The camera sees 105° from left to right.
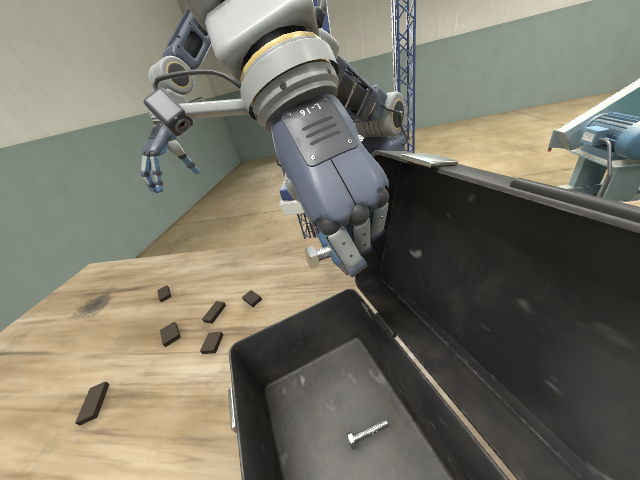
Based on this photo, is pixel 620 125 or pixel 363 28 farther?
pixel 363 28

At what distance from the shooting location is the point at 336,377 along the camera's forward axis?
0.403m

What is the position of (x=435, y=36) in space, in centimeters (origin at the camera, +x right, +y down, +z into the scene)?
(173.7, -306.1, 367.9)

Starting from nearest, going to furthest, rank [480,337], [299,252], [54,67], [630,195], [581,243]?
[581,243] → [480,337] → [299,252] → [630,195] → [54,67]

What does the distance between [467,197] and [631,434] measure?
20.2 centimetres

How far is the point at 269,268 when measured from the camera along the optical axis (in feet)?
2.247

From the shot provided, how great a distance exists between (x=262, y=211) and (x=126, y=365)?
8.095ft

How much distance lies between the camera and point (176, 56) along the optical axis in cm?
51.9

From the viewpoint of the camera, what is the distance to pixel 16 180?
5.828ft

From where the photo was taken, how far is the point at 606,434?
0.579 feet

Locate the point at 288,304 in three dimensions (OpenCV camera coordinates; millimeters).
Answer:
(-72, 148, 561)

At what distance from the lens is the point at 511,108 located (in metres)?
4.103

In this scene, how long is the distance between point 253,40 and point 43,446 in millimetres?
689

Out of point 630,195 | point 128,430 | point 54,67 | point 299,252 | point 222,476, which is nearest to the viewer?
point 222,476

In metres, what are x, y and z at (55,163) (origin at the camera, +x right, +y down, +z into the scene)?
(-2.178, -0.630, 2.014)

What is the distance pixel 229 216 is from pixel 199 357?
2.674 metres

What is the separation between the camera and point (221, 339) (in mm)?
518

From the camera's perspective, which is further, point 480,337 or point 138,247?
point 138,247

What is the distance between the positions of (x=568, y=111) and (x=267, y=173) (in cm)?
455.4

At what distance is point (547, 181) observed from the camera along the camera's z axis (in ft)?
7.100

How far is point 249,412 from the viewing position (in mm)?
310

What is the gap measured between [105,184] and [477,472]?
3201 mm

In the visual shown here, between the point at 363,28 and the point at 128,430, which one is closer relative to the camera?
the point at 128,430
